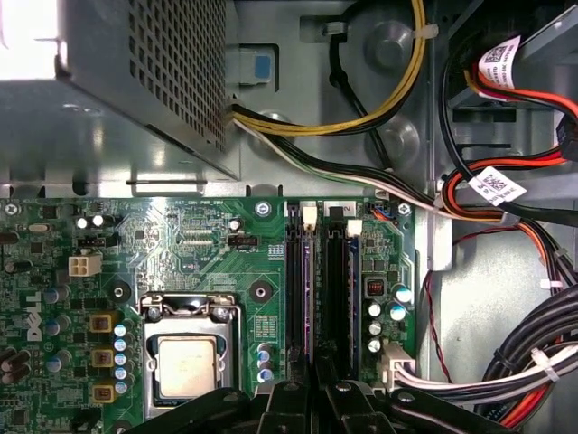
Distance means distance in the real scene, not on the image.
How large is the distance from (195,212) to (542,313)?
159 mm

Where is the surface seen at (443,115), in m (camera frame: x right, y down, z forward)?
(0.057, -0.039, 0.130)

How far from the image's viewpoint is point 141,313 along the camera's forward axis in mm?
183

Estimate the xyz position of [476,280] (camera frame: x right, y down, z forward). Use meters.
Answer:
(0.106, 0.033, 0.199)

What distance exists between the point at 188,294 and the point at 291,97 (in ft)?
0.388

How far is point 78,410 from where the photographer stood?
0.620 ft

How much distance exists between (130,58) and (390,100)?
0.113 metres

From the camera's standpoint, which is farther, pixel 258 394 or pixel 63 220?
pixel 63 220

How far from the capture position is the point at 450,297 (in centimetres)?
19.9

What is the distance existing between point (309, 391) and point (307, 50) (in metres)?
0.168

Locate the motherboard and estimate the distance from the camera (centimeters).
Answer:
[181,244], 18.7 centimeters

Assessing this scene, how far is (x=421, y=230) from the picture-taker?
0.627 ft

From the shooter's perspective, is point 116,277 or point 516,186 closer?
point 516,186

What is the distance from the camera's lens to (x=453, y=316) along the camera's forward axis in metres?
0.199

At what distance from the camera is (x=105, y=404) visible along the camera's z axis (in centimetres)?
18.8

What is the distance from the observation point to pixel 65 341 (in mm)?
188

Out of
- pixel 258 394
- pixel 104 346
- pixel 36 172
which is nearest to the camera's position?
pixel 258 394

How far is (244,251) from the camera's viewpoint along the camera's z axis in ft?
0.610
